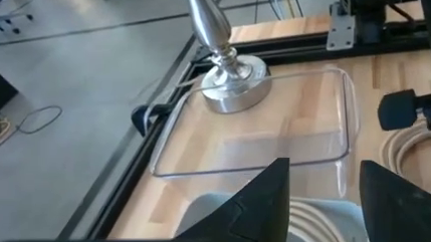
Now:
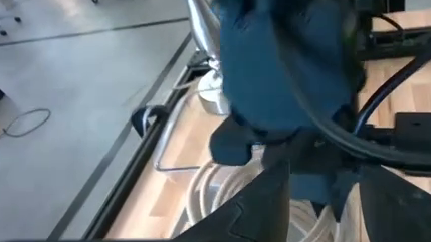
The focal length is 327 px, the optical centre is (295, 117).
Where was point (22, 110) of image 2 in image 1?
[34, 107]
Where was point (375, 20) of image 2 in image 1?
[388, 10]
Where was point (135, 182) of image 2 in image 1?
[135, 185]
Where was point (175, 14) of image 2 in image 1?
[183, 9]
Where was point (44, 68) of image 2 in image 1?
[55, 65]
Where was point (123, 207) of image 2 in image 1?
[122, 212]
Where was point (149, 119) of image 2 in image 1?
[150, 119]
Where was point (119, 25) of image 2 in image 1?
[128, 21]
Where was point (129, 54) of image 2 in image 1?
[137, 50]
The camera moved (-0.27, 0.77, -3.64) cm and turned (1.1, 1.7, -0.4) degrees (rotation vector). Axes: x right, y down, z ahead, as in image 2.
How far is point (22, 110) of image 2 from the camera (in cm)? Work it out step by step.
Same point in image 1: (34, 107)
Lens distortion: small
Without the rotation = (34, 107) rotated by (-1.1, -1.7, 0.4) degrees = (18, 111)
Parallax in x = 18 − 22 = -4 px, too small to triangulate
Depth by eye ≈ 281.1 cm
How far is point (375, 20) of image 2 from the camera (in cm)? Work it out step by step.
Same point in image 1: (388, 10)
Lens distortion: small
Without the rotation = (388, 10) rotated by (-1.1, -1.7, 0.4) degrees = (378, 18)
Parallax in x = 378 − 375 = 3 px, too small to triangulate
Depth by eye ≈ 73.6 cm
